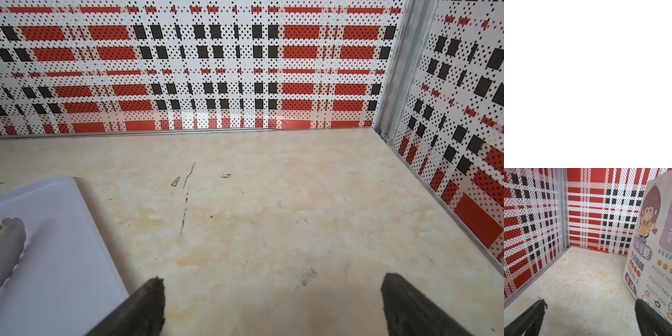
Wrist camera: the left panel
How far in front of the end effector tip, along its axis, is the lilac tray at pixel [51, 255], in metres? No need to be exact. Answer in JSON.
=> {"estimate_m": 0.12}
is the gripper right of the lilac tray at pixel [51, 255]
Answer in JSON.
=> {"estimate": true}
